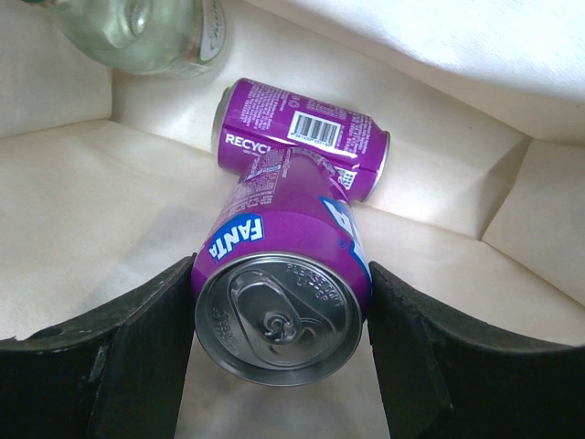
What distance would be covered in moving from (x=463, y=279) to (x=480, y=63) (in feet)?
0.466

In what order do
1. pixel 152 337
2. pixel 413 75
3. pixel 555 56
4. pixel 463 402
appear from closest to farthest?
1. pixel 463 402
2. pixel 152 337
3. pixel 555 56
4. pixel 413 75

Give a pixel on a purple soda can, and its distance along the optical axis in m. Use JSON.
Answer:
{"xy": [288, 238], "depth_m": 0.107}

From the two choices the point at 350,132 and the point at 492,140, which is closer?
the point at 350,132

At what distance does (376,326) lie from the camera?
4.94 inches

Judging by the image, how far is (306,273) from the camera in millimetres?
106

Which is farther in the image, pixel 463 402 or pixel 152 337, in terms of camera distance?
pixel 152 337

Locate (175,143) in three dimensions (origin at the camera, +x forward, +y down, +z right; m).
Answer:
(0.284, -0.062, -0.088)

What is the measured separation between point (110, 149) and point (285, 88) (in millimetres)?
133

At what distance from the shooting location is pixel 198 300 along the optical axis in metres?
0.111

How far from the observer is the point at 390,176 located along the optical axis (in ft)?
0.938

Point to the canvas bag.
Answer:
[73, 210]

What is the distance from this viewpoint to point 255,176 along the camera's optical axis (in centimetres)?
15.5

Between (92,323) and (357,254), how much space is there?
77mm

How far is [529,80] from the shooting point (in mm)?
127

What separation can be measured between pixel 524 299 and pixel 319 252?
16.0 centimetres

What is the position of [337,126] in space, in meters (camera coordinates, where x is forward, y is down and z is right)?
(0.227, -0.060, 0.033)

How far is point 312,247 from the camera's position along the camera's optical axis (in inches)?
4.21

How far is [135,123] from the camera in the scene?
0.932 feet
